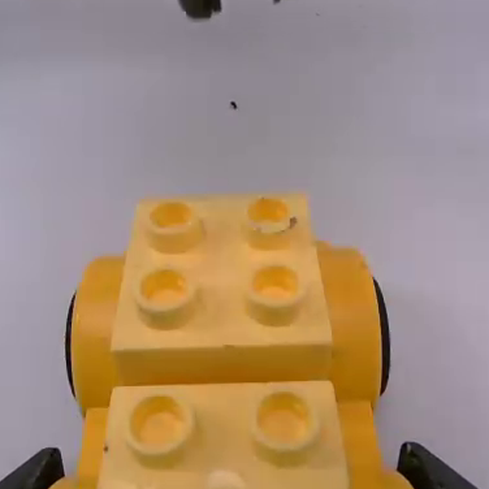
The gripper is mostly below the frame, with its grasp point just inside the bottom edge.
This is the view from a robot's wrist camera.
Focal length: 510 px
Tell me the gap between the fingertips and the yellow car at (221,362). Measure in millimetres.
The gap from the gripper tips to the yellow car at (221,362) is around 32mm.
